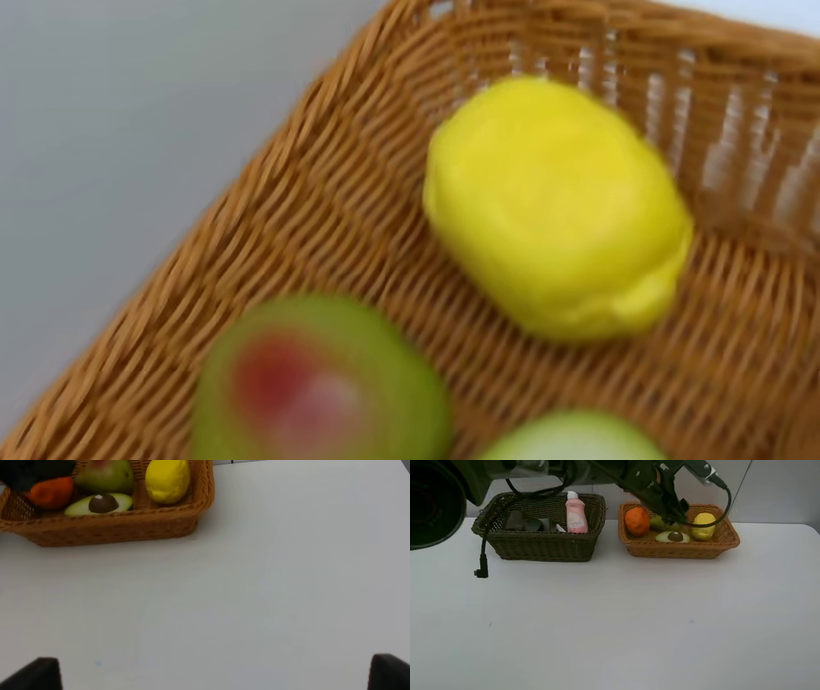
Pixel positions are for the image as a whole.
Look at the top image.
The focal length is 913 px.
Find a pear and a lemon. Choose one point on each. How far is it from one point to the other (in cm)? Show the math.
Pear: pixel (308, 428), depth: about 20.9 cm
Lemon: pixel (556, 210), depth: about 22.3 cm
Gap across the image: about 7.9 cm
Depth gap = 22.3 - 20.9 = 1.4 cm
Total distance = sqrt(gap across the image^2 + depth gap^2) = sqrt(7.9^2 + 1.4^2) = 8.0 cm
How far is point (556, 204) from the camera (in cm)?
22.4
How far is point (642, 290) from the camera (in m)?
0.23
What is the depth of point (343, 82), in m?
0.27
